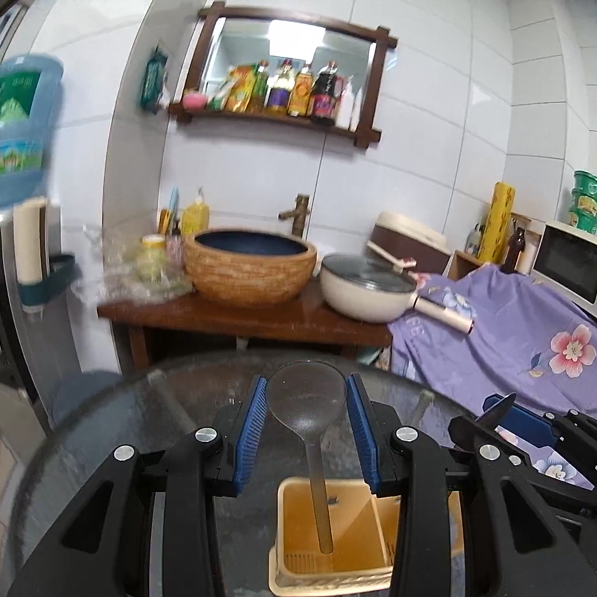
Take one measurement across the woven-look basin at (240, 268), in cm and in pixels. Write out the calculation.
Actual span ≈ 33.8 cm
Opposite edges: (186, 267), (313, 267)
Apparent span = 313 - 186 = 127 px
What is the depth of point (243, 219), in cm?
98.5
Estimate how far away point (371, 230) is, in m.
1.07
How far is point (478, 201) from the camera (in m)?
1.06
